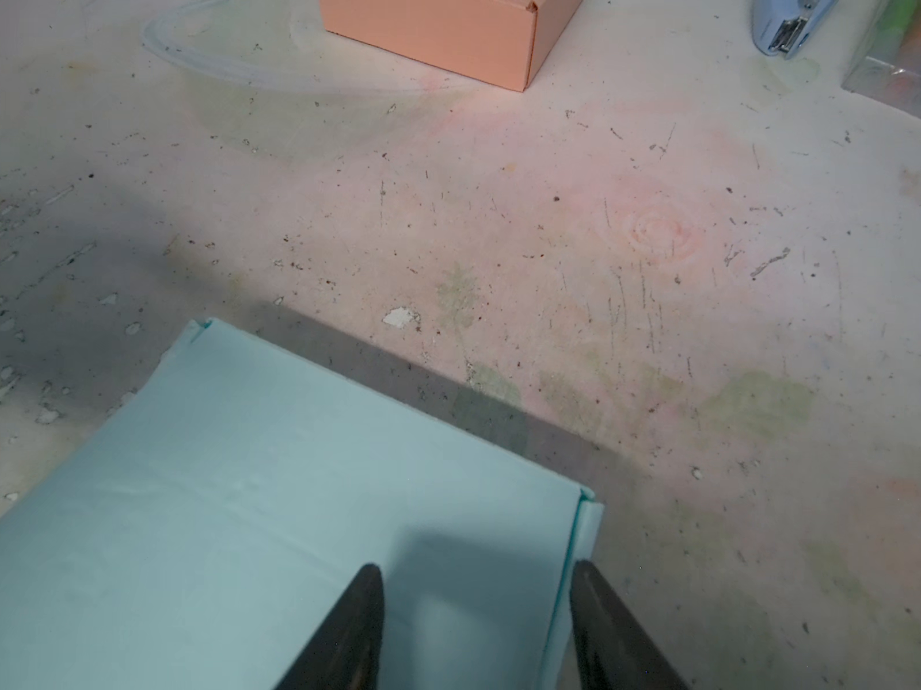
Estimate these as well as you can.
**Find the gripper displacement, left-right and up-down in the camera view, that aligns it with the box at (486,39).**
1.3 centimetres to the right and 14.3 centimetres up

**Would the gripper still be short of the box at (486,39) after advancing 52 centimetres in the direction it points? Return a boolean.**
false

